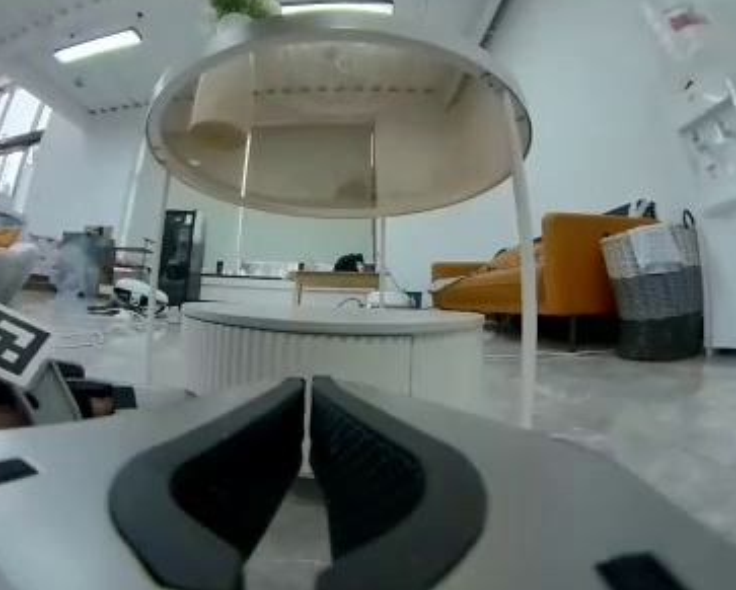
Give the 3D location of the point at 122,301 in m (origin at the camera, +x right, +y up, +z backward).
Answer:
(-1.625, -0.110, -1.687)

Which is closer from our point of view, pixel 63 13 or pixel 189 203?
pixel 63 13

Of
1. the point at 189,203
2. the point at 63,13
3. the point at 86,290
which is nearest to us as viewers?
the point at 63,13

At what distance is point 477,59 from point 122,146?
476.9cm

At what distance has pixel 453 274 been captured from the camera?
254.6cm

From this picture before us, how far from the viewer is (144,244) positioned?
307.8 centimetres

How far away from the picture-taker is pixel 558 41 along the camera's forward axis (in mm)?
1460

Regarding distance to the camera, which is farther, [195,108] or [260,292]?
[260,292]

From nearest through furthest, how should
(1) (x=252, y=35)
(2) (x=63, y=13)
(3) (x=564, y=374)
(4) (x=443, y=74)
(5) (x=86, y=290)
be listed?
(1) (x=252, y=35) → (4) (x=443, y=74) → (3) (x=564, y=374) → (2) (x=63, y=13) → (5) (x=86, y=290)

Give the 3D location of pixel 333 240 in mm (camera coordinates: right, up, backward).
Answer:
(-391, 626, -3490)

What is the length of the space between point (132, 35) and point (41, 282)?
307.7 centimetres

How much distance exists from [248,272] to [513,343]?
113.31 inches

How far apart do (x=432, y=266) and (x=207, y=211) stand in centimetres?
270.5

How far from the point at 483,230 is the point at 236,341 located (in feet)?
9.874

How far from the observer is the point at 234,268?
3.379 m

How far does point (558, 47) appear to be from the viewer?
1479 millimetres

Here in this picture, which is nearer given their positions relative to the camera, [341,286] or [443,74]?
[443,74]

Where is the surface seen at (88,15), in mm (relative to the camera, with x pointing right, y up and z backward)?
(-2532, 2497, -1341)

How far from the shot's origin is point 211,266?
10.965 ft

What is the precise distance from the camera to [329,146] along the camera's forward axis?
1.357ft

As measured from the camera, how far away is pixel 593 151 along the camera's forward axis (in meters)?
1.464

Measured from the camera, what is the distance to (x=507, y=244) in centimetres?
251.4

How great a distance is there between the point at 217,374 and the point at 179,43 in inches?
141.32
